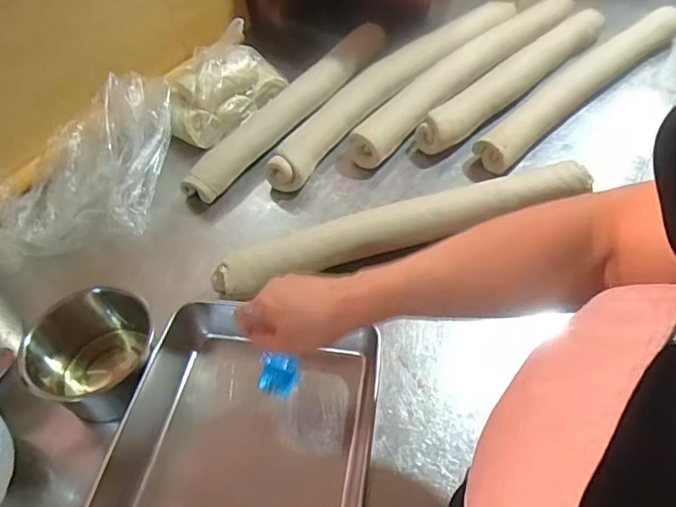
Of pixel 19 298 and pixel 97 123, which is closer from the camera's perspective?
pixel 19 298

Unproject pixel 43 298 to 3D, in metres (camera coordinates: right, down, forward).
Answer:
(-0.396, 0.061, 0.701)

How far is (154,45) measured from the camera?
2.992 ft

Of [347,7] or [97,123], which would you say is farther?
[347,7]

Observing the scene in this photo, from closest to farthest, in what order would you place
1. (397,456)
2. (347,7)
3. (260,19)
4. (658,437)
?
(658,437), (397,456), (260,19), (347,7)

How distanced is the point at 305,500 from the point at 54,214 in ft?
1.651

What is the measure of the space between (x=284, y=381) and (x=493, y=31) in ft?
2.603

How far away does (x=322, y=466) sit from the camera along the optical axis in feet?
1.740

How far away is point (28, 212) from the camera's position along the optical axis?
740 millimetres

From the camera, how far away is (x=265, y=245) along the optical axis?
0.653 meters

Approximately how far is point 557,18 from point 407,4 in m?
0.348

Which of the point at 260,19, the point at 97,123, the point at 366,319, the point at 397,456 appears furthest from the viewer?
the point at 260,19

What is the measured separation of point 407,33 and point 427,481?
114.0 cm

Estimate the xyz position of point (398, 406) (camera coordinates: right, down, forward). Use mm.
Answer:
(65, 163, 556)

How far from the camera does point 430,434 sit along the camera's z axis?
53.9 centimetres

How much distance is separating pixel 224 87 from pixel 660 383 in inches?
29.79

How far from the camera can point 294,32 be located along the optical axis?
105.2cm

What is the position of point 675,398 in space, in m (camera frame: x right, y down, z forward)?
(0.109, 0.047, 0.169)

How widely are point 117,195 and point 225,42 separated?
0.297 metres

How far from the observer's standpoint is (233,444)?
21.51 inches

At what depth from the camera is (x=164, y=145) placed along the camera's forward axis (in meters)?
0.756

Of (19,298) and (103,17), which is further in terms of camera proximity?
(103,17)

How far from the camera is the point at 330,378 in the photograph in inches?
22.80
